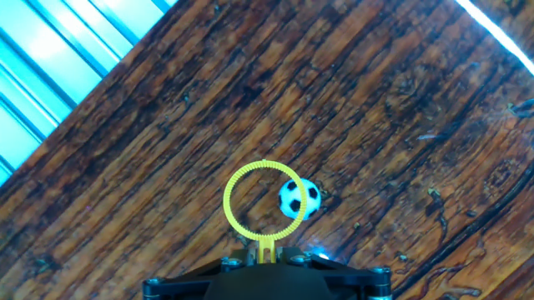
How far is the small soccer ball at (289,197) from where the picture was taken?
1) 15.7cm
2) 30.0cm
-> 2) 30.0cm
